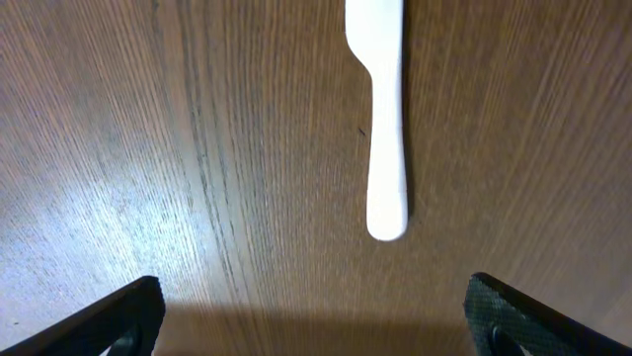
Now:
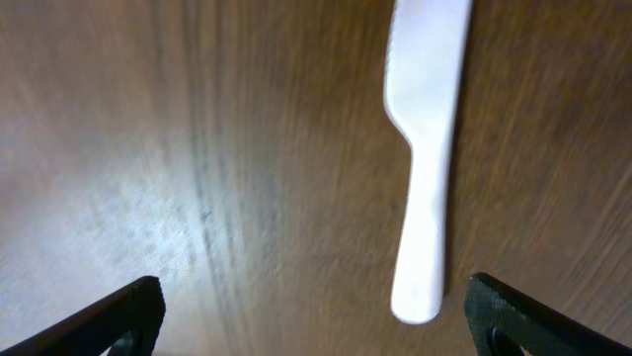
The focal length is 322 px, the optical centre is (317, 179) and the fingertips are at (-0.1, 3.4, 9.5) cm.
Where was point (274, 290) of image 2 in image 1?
[265, 224]
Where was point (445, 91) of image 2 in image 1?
[394, 29]
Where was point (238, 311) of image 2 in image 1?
[235, 249]
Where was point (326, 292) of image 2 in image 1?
[310, 222]
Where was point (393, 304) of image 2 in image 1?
[368, 226]
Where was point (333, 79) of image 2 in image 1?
[303, 22]
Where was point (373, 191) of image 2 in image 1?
[343, 122]
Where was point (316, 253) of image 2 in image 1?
[300, 184]
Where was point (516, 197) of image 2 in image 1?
[459, 118]
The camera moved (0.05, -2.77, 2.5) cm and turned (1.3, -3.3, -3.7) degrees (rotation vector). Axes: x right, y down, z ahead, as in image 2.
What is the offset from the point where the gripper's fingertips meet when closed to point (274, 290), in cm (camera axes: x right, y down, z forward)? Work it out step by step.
Same point in image 1: (265, 224)
Lens distortion: small
With the camera's turn undone = (265, 224) rotated by (-1.3, 3.3, 3.7) degrees = (281, 228)
Shift in y = 228 - 290 = -62 px
Pixels from centre = 228 - 179 = 49 px
Depth = (focal length · move down - pixels from centre · move ahead) / shift = (322 · (-2.77) - 49 · 2.5) / (-62) = (-891.94 - 122.5) / (-62) = -1014.44 / (-62) = 16.4 cm
Right of the camera = (x - centre x) · depth / focal length = (274 - 317) · 16.4 / 322 = -2.2 cm
Down from the camera = (y - centre y) · depth / focal length = (290 - 179) · 16.4 / 322 = 5.7 cm
From the fingertips = (right, down, depth) - fingertips = (-2.2, 5.7, 16.4) - (-0.1, 3.4, 9.5) = (-2.1, 2.3, 6.9) cm
Between the fingers? no
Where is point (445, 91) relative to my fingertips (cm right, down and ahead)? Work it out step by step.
Same point in image 1: (394, 29)
Lens distortion: small
With the camera's turn undone = (394, 29) rotated by (-1.3, 3.3, 3.7) degrees = (422, 41)
Shift in y = 41 - 91 = -50 px
Pixels from centre = 41 - 179 = -138 px
Depth = (focal length · move down - pixels from centre · move ahead) / shift = (322 · (-2.77) - (-138) · 2.5) / (-50) = (-891.94 - (-345)) / (-50) = -546.94 / (-50) = 10.9 cm
Right of the camera = (x - centre x) · depth / focal length = (445 - 317) · 10.9 / 322 = 4.3 cm
Down from the camera = (y - centre y) · depth / focal length = (91 - 179) · 10.9 / 322 = -3.0 cm
From the fingertips = (right, down, depth) - fingertips = (4.3, -3.0, 10.9) - (-0.1, 3.4, 9.5) = (4.4, -6.4, 1.4) cm
Between the fingers? no
